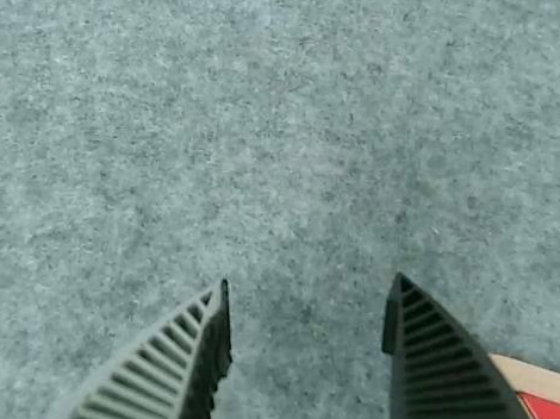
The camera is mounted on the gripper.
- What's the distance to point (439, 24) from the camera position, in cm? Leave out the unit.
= 21.1
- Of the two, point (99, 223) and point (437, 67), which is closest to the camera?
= point (99, 223)
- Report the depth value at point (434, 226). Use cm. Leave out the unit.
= 18.2
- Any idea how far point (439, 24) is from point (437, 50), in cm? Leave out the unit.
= 1.2
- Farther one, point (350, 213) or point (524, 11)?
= point (524, 11)
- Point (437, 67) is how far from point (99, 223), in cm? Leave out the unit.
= 13.3
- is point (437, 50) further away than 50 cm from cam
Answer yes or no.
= No.
